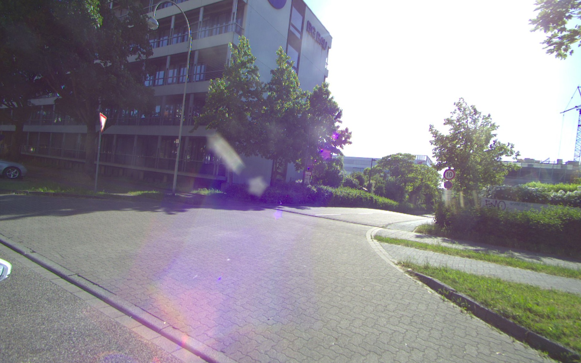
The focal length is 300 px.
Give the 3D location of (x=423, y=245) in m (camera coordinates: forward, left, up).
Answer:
(8.08, -3.57, -1.47)

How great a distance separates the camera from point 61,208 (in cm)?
841

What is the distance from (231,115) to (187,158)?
11.3 meters

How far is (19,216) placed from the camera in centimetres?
715

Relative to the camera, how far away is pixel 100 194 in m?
11.4

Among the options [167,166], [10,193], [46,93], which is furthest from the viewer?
[167,166]

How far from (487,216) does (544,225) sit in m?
1.62

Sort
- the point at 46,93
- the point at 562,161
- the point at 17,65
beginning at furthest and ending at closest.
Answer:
1. the point at 562,161
2. the point at 46,93
3. the point at 17,65

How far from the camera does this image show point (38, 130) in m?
40.7

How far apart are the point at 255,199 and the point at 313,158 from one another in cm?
894

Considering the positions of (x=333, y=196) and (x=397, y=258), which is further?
(x=333, y=196)

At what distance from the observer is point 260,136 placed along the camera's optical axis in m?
17.0

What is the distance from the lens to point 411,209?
5404cm

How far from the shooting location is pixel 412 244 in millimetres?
8162

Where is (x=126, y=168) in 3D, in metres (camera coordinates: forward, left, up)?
(29.63, 16.47, 2.01)

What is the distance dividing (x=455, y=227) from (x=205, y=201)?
36.2ft

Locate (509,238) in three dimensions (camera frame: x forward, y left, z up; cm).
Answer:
(1014, -740, -159)

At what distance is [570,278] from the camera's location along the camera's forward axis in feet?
20.3

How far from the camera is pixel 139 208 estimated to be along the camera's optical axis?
32.2 feet

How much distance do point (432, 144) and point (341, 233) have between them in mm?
12893

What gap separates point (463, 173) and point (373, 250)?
14164 mm

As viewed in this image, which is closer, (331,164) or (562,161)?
(331,164)

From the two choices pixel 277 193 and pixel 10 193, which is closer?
pixel 10 193
